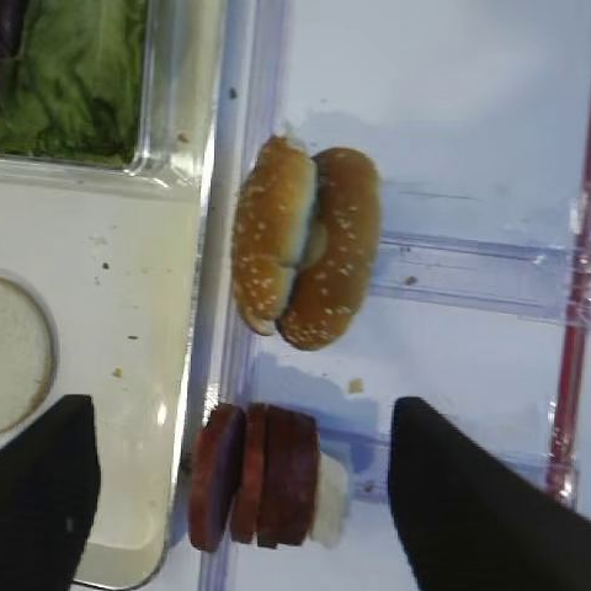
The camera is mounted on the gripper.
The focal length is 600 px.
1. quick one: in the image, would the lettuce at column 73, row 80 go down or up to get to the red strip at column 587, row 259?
down
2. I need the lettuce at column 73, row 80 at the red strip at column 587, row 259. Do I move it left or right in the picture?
right
